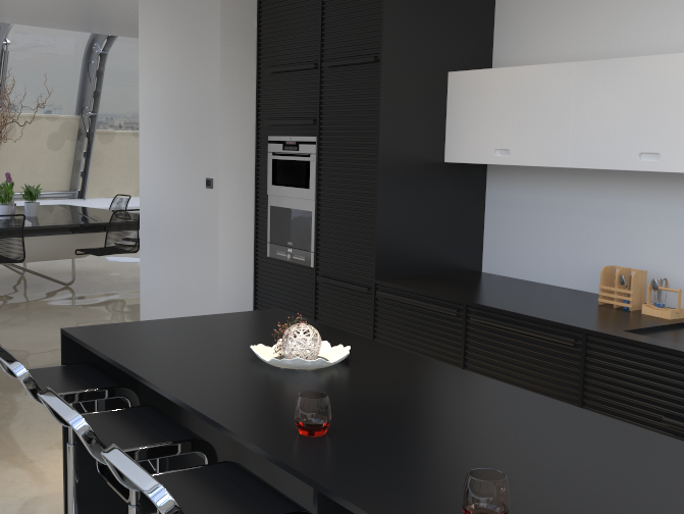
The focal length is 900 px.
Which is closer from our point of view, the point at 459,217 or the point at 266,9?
the point at 459,217

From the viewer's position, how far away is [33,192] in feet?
31.6

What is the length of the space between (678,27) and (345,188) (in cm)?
197

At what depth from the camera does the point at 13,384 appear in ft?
19.2

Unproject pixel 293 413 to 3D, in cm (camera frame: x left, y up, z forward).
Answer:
(14, -44, 254)

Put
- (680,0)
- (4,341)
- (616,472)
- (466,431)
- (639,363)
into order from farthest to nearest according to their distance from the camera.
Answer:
(4,341) > (680,0) > (639,363) > (466,431) > (616,472)

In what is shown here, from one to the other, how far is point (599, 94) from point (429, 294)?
129 cm

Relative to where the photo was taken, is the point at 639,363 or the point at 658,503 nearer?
the point at 658,503

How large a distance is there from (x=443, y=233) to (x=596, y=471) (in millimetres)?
3277

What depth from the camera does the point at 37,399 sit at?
9.91ft

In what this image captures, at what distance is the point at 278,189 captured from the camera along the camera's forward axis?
595 centimetres

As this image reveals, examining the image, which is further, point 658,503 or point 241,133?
point 241,133

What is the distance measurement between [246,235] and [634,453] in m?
4.22

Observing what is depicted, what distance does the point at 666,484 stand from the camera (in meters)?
2.09

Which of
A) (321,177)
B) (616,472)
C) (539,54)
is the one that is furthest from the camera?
(321,177)

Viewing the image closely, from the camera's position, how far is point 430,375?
301 centimetres

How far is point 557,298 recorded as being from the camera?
15.3 feet

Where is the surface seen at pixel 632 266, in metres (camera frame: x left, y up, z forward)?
(-1.48, -0.05, 4.67)

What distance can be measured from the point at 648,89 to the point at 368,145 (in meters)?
1.59

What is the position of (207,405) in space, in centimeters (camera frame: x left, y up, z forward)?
(39, -43, 260)

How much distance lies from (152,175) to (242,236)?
128cm

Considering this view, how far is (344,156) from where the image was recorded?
534 cm

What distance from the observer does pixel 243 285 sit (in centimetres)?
627
